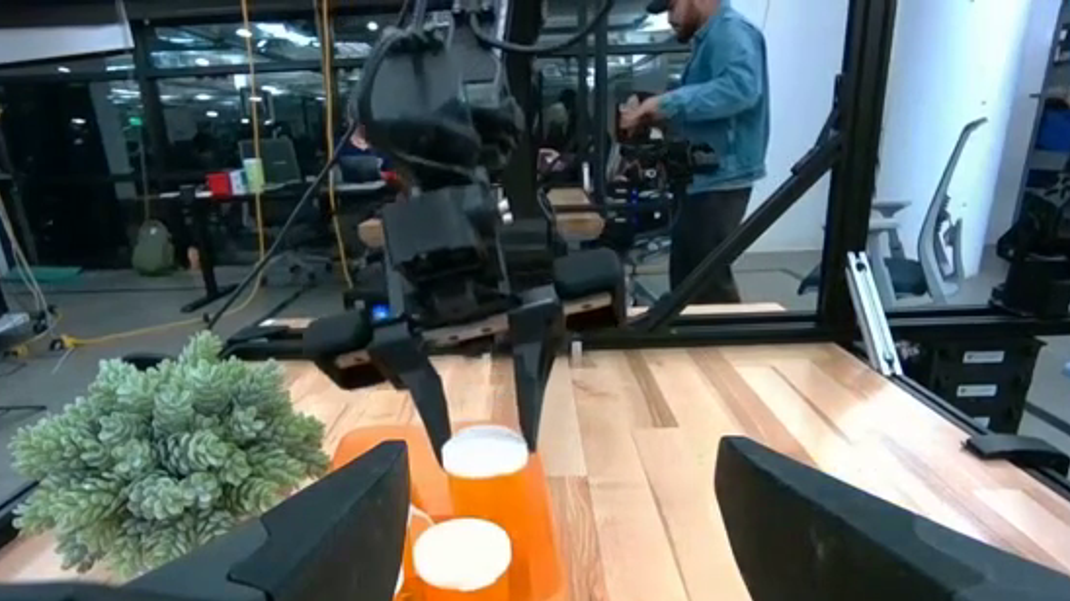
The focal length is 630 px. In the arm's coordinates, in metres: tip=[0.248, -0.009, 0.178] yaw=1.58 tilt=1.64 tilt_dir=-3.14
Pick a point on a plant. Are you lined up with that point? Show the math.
Plant: pixel (172, 453)
Spot straight below the gripper: below the image
Error right in the image ≈ -0.179 m
Error up in the image ≈ 0.184 m
Image right, in the arm's axes = (cos(yaw), sin(yaw)) = (cos(1.58), sin(1.58)) = (-0.009, 1.000)
Image up, in the arm's axes = (-sin(yaw), cos(yaw)) = (-1.000, -0.009)
Move = error right · image right + error up · image up = -0.179 · (-0.009, 1.000) + 0.184 · (-1.000, -0.009) = (-0.182, -0.181) m
Goal = tip + move = (0.248, -0.009) + (-0.182, -0.181) = (0.066, -0.190) m
Distance to move = √((-0.182)² + (-0.181)²) = 0.257 m
Lined up (within 0.02 m)? 0.257 ≥ 0.02, so no
